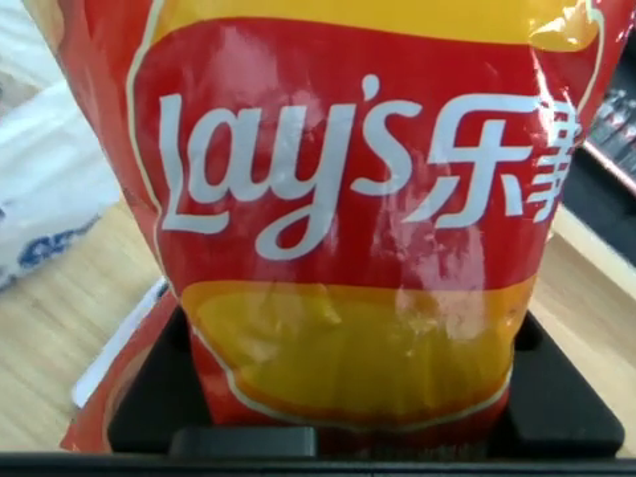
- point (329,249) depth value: 6.1 cm
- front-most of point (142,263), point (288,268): point (288,268)
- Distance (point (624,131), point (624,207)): 33.0 cm
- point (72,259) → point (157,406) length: 19.9 cm
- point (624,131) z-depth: 191.1 cm
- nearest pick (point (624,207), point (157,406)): point (157,406)
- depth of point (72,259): 23.9 cm
